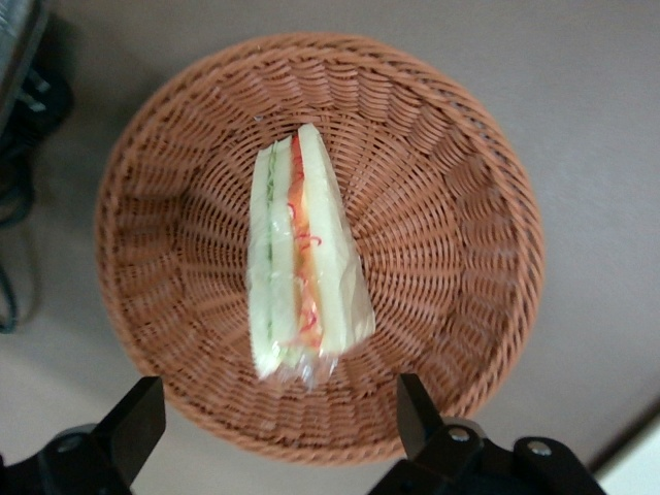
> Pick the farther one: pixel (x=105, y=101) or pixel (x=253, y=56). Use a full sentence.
Between pixel (x=105, y=101) and pixel (x=253, y=56), the more distant from the lens is pixel (x=105, y=101).
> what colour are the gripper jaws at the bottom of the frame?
The gripper jaws are black.
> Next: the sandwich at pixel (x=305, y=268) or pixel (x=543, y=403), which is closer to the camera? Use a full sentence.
Looking at the sandwich at pixel (x=305, y=268) and pixel (x=543, y=403), what sits nearer the lens is the sandwich at pixel (x=305, y=268).
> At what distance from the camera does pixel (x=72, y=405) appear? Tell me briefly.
Pixel (x=72, y=405) is at a depth of 38.0 centimetres.
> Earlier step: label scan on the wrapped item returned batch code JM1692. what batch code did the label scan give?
JM1692
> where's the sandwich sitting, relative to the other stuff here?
in the basket
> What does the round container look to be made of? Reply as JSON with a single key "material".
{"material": "wicker"}
